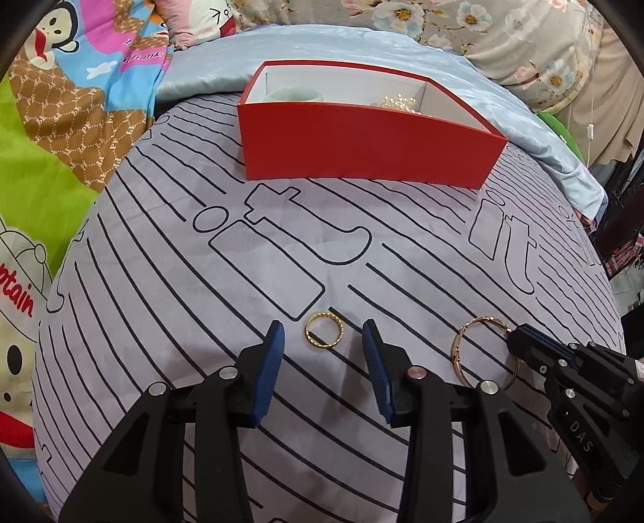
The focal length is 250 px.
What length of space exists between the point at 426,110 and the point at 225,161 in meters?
0.282

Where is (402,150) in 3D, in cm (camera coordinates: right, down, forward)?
(6.3, -8.7, 17.2)

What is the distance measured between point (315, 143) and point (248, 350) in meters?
0.143

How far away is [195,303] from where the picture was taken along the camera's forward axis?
5.01 inches

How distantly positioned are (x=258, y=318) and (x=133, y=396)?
0.299ft

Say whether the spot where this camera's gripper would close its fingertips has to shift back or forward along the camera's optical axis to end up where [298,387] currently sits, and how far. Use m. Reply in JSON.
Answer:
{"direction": "back", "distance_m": 0.019}

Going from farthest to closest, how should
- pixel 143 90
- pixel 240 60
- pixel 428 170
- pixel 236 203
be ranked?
pixel 240 60, pixel 143 90, pixel 428 170, pixel 236 203

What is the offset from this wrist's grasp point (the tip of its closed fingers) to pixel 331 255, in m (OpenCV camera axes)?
(0.006, -0.039, 0.023)

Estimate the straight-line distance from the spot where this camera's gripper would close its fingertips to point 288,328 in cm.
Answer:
1.8

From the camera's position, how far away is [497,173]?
0.790 ft

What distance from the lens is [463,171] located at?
192mm

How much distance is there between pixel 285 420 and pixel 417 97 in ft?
1.296

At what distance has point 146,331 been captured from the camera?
11.3 cm

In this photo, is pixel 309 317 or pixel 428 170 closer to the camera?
pixel 309 317

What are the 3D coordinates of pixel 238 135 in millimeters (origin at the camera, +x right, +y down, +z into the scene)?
(-87, -129, 221)

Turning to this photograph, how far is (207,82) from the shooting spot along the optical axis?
0.264 m

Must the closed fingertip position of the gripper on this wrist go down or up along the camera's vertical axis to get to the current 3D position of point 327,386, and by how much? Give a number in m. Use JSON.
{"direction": "down", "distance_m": 0.028}

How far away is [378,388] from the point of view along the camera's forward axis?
0.082 meters

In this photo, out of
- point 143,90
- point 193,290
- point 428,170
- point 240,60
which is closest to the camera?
point 193,290

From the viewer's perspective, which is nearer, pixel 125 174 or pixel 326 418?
pixel 326 418

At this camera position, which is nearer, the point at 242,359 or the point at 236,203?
the point at 242,359

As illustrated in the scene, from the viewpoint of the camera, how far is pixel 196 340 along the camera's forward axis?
0.382ft

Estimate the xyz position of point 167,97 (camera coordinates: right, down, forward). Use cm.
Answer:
(-24.3, -25.6, 26.7)

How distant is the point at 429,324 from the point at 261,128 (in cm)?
16.7

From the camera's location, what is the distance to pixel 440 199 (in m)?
0.193

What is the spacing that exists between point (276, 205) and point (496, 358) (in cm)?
18.7

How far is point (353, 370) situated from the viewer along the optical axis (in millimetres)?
119
